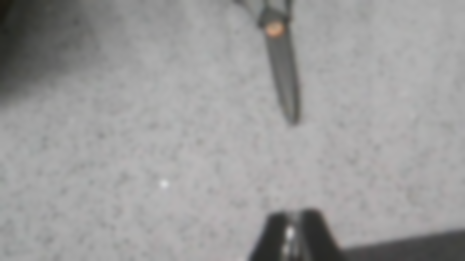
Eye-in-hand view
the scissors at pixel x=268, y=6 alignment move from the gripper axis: left: 15 mm; up: 17 mm
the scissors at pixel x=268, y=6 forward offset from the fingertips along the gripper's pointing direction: 258 mm
